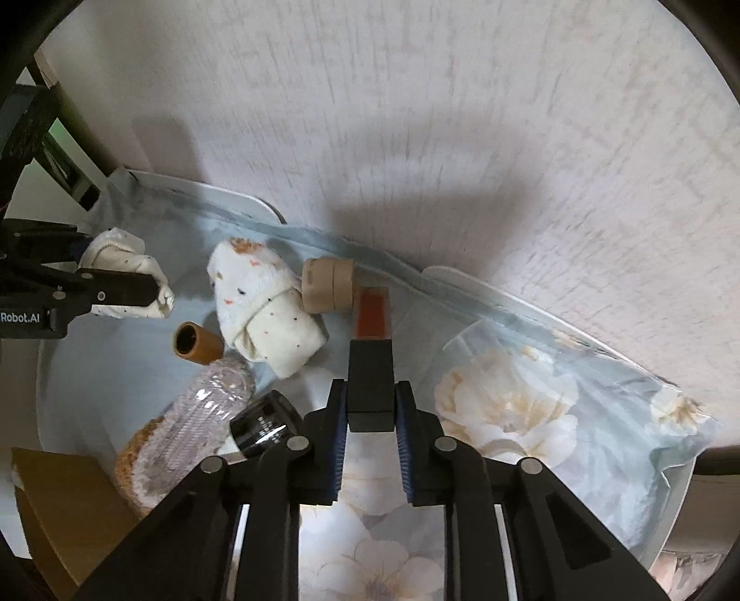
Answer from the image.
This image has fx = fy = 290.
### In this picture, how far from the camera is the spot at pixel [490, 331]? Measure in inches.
7.7

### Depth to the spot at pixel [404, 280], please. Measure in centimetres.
21.9

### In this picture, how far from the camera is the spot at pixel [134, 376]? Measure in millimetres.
198

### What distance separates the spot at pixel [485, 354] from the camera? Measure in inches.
7.5

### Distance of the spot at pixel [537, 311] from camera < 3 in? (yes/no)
no

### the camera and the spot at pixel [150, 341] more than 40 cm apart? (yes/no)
no

